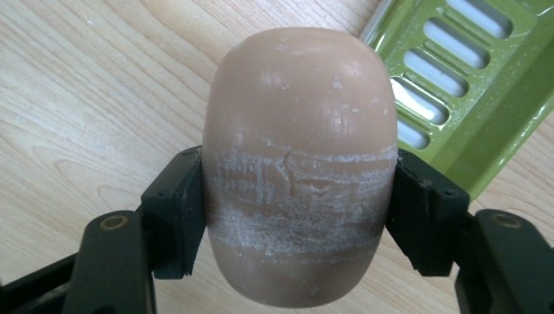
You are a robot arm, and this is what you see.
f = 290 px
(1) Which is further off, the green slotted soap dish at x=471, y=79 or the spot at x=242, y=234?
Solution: The green slotted soap dish at x=471, y=79 is more distant.
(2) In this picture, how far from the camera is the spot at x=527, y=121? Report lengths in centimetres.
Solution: Maybe 13.9 centimetres.
